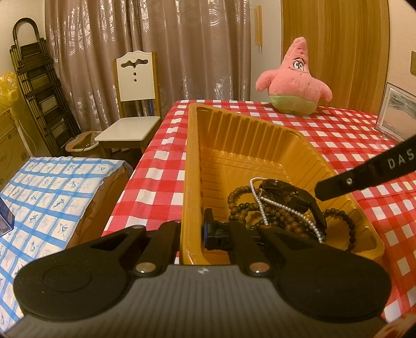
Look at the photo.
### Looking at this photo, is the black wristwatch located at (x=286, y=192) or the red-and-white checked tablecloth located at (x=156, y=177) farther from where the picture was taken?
red-and-white checked tablecloth

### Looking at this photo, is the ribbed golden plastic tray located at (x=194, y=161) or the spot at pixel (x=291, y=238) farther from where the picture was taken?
ribbed golden plastic tray located at (x=194, y=161)

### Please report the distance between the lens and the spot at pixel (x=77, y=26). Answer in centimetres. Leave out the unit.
109.5

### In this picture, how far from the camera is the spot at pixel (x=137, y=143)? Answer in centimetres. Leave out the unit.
120.0

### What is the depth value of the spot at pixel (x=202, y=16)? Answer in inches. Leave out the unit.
43.7

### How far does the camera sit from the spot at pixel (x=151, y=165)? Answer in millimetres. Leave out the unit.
342

